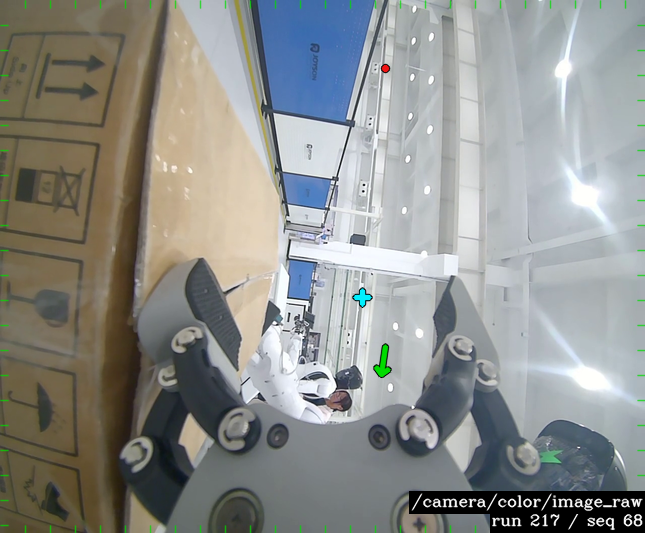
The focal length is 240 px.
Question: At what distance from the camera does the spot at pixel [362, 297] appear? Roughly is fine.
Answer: about 23 ft

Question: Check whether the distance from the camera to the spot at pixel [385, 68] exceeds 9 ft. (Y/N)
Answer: Y

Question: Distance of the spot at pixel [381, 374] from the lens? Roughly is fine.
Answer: about 21 ft

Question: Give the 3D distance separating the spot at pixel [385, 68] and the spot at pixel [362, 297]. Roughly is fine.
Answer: about 21 ft

